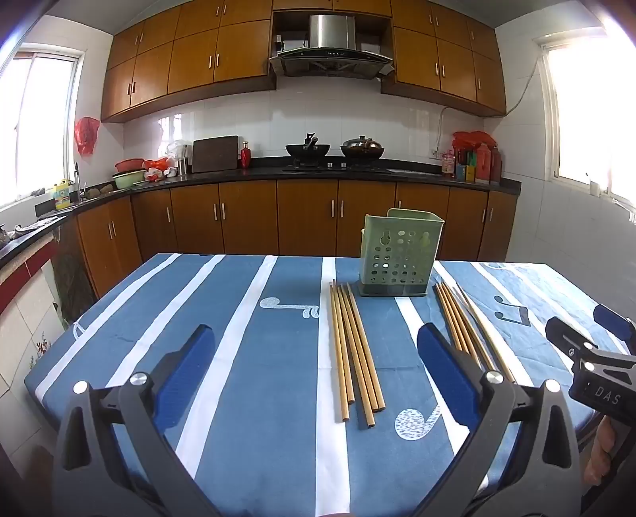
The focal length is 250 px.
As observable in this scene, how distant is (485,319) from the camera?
32.6cm

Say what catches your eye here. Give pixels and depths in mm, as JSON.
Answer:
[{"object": "green perforated utensil holder", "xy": [400, 255], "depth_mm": 373}]

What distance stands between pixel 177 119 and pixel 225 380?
2266mm

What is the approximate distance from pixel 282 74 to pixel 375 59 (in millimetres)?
750

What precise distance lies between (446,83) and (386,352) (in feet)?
6.43

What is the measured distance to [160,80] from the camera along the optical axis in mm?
1181

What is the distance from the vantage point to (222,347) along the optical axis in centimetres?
28.0

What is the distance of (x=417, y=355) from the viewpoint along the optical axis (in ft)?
0.89

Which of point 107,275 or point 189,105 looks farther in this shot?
point 189,105

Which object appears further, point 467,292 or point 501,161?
point 501,161

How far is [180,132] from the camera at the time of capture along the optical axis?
5.530 feet

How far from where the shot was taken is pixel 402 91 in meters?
1.48

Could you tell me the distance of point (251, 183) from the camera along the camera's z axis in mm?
1378

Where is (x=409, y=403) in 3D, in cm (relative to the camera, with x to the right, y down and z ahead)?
(9.5, 14.9, 20.7)

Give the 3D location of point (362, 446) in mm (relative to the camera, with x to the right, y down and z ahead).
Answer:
(40, 165, 167)

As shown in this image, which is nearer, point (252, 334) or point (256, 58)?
point (252, 334)

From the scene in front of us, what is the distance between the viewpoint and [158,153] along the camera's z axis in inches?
68.25

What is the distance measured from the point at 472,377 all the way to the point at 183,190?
5.450 ft
